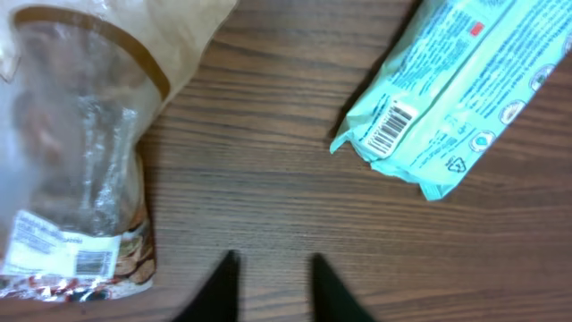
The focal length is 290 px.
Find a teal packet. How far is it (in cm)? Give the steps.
Pixel: (479, 52)
Edge pixels: (399, 41), (514, 119)
Span in pixels = sqrt((514 - 399)^2 + (119 - 41)^2) = 139 px
Physical span ≈ 7.1 cm
Depth = focal length * physical span / span in pixels = 290 * 7.1 / 139 = 14.8 cm
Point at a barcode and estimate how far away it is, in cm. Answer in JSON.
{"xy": [92, 263], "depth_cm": 15.0}
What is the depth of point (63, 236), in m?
0.14
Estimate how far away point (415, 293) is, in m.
0.22
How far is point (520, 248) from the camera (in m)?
0.22
